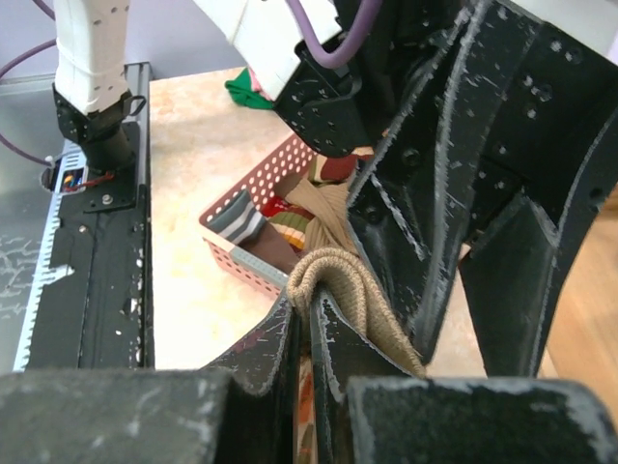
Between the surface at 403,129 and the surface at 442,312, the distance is 76 millimeters.
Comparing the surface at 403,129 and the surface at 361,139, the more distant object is the surface at 361,139.
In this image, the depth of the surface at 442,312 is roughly 127 millimeters.
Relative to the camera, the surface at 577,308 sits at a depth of 459 millimeters.
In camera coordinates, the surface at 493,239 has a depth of 179 millimeters.
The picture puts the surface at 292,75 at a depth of 274 millimeters.
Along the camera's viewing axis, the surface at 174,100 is 760 millimeters out.
